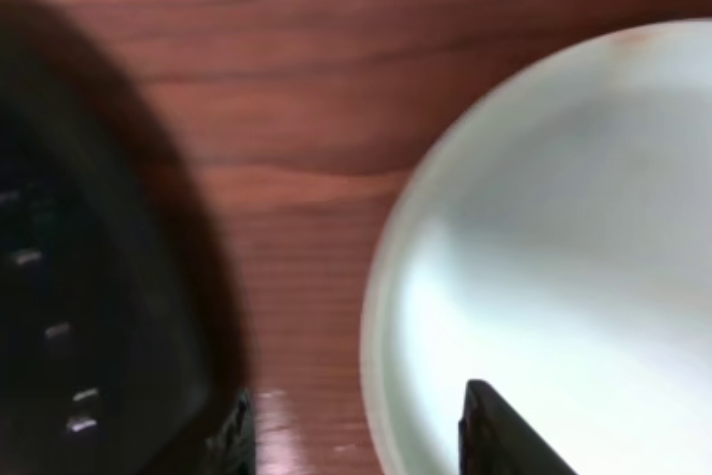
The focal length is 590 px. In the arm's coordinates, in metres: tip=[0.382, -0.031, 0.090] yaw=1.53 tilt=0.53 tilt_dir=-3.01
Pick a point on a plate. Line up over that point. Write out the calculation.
Plate: at (682, 238)
Going straight down, the gripper lands at: (380, 352)
Offset right in the image ≈ 0.096 m
Offset up in the image ≈ 0.038 m
Image right, in the arm's axes = (cos(yaw), sin(yaw)) = (cos(1.53), sin(1.53)) = (0.041, 0.999)
Image up, in the arm's axes = (-sin(yaw), cos(yaw)) = (-0.999, 0.041)
Move = offset right × image right + offset up × image up = 0.096 × (0.041, 0.999) + 0.038 × (-0.999, 0.041) = (-0.034, 0.097) m
New position = tip + move = (0.382, -0.031) + (-0.034, 0.097) = (0.348, 0.066) m
Length of the move = √((-0.034)² + 0.097²) = 0.103 m
Lined up already (within 0.02 m)? 0.103 ≥ 0.02, so no
